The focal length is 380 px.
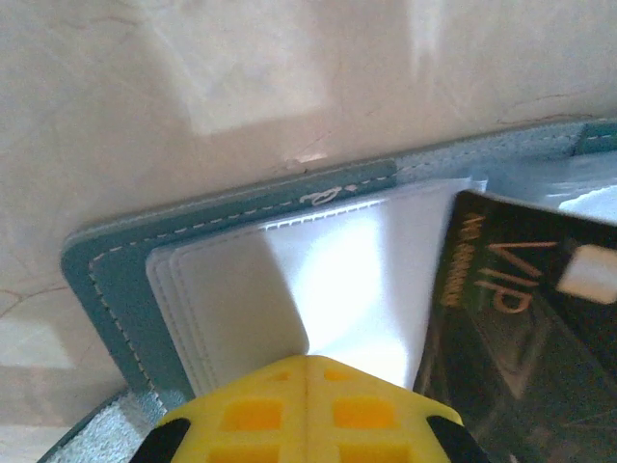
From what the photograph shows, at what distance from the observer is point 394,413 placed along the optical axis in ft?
0.213

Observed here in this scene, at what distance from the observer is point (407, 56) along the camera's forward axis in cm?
6.1

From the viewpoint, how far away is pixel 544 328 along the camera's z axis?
67mm

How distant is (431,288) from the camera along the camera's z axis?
0.281 ft

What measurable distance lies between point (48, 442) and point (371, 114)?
3.90 inches

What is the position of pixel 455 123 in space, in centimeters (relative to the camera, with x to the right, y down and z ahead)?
(2.9, -2.1, 7.1)

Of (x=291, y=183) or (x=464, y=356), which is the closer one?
(x=291, y=183)

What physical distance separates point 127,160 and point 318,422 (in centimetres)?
5.1

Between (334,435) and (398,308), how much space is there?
3.6 cm

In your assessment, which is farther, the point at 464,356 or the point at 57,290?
the point at 464,356

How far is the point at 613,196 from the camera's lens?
0.068 meters

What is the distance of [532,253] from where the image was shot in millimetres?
65

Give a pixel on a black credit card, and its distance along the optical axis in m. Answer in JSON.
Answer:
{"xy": [521, 318], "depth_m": 0.071}

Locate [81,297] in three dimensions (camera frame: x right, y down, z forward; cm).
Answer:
(-3.6, 1.1, 6.1)

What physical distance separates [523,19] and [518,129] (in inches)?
0.79

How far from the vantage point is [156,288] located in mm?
64

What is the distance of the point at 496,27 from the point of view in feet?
0.205
